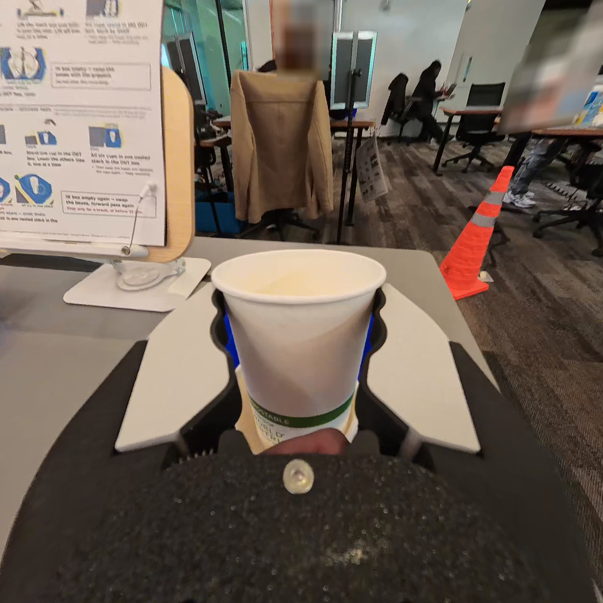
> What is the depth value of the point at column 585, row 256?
191 cm
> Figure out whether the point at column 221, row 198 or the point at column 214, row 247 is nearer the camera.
The point at column 214, row 247
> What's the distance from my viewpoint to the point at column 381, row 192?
201 cm
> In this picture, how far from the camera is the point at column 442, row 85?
481 cm
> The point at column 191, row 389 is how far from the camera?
7 cm
